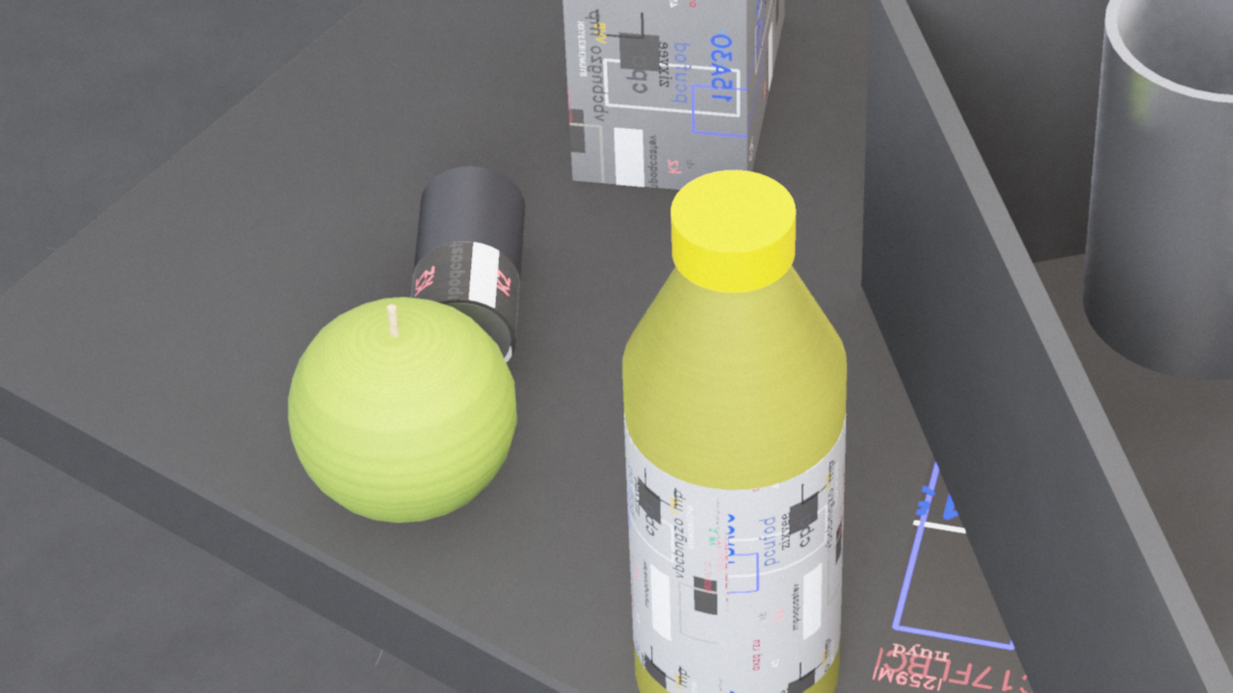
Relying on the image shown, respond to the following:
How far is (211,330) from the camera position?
1006mm

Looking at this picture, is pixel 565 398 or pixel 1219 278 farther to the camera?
pixel 565 398

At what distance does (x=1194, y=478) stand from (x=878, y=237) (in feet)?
0.390

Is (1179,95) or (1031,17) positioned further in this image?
(1031,17)

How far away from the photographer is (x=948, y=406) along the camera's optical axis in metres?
0.927

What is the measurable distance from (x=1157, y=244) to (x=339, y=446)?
23.3cm

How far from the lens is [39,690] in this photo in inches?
77.17

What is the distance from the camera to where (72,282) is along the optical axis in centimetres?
102.4

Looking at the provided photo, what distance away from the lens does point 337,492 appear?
0.920 m

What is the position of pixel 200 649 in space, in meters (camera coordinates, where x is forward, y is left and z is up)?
(1.980, 0.254, -0.185)

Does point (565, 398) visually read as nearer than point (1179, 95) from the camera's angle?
No

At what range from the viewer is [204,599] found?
6.592 ft

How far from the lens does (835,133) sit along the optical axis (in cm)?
106.5

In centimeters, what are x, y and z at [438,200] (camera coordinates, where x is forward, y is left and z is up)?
(100.1, 5.5, 4.5)

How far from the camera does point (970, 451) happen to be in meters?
0.911

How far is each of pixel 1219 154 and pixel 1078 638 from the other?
130 mm

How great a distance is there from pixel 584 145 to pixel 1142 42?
222 millimetres
